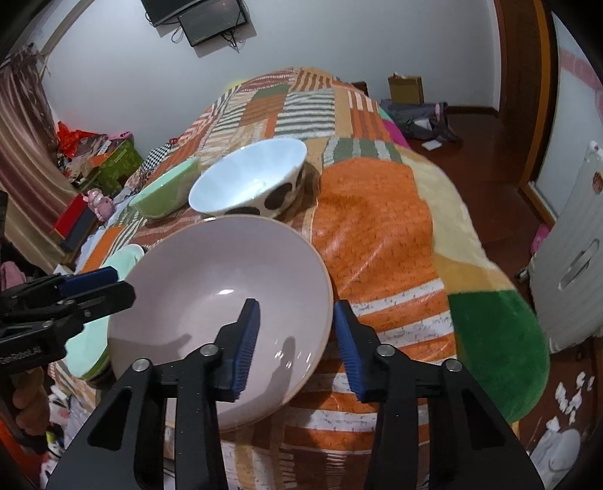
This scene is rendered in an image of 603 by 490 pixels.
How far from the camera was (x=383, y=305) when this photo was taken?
0.126m

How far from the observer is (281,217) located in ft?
0.753

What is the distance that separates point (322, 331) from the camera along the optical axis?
11.3 cm

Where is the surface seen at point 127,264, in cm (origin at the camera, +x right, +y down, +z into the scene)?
(-22.0, 1.9, 24.8)

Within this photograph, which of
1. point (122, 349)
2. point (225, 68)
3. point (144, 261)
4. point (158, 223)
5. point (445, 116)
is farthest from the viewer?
point (225, 68)

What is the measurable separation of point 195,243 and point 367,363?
16.4cm

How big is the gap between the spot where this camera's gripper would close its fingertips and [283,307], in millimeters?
29

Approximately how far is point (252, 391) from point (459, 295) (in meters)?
0.140

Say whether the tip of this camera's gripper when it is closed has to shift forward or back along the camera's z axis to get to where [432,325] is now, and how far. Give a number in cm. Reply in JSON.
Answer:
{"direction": "back", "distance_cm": 2.6}

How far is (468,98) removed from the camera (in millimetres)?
1212

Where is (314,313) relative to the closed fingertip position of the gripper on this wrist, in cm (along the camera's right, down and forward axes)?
(1.0, 0.0, 0.2)

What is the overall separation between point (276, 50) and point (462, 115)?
1.561 m

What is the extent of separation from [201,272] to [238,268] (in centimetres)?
3.5

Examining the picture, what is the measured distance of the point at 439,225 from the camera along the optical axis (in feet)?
0.544

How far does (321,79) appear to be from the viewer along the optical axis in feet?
2.037

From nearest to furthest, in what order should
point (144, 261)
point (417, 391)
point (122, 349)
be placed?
point (417, 391) → point (122, 349) → point (144, 261)

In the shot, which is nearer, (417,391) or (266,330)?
(417,391)

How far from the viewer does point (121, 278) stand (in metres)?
0.248

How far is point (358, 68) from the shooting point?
117.7 centimetres

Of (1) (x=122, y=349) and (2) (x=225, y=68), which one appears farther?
(2) (x=225, y=68)

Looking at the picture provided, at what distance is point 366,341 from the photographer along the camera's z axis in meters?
0.083

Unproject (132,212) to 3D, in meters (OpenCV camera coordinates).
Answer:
(-0.363, -0.084, 0.427)

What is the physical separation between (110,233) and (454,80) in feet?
7.296

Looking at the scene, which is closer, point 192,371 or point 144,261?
point 192,371

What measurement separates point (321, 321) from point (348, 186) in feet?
0.453

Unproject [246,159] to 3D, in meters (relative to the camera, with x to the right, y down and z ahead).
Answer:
(-0.066, -0.124, 0.295)

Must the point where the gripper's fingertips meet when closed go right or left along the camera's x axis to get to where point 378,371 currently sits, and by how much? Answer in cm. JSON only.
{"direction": "right", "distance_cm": 2.7}
